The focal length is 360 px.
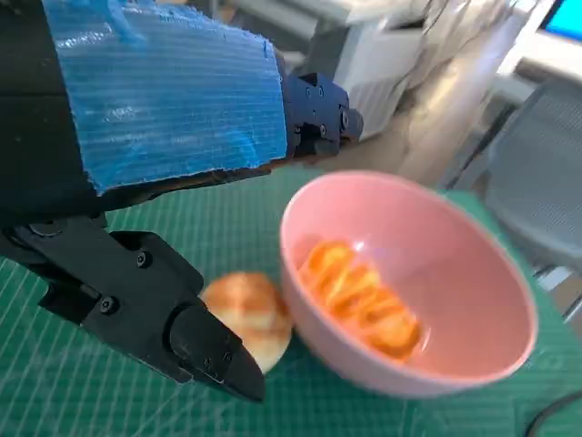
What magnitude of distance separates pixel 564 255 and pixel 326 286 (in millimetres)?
1103

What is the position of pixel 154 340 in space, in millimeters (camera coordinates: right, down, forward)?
(-31, 28, 82)

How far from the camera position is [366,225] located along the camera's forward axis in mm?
355

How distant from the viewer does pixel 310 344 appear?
0.819 feet

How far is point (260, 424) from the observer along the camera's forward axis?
246mm

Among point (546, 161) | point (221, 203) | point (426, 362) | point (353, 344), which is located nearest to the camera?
point (353, 344)

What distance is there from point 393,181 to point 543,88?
0.790 m

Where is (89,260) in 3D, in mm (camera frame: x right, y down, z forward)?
(-40, 8, 70)

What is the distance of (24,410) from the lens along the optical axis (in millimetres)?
218

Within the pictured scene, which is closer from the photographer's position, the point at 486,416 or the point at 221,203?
the point at 486,416

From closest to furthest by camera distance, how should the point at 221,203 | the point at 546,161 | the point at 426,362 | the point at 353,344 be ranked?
the point at 353,344 → the point at 426,362 → the point at 221,203 → the point at 546,161

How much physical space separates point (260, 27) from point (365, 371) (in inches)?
54.24

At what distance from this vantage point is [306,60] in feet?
4.278

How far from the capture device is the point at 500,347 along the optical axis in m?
0.245

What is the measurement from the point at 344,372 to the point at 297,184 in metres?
0.275

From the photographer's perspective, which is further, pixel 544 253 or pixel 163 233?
pixel 544 253

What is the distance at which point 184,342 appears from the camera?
87mm

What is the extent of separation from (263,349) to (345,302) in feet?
0.238

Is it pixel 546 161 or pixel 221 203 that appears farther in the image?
pixel 546 161

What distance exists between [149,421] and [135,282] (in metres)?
0.201

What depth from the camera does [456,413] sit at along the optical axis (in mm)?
286

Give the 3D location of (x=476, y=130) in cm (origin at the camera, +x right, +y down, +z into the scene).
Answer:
(58.9, -28.3, 111.3)

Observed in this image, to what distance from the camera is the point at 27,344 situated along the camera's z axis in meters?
0.246
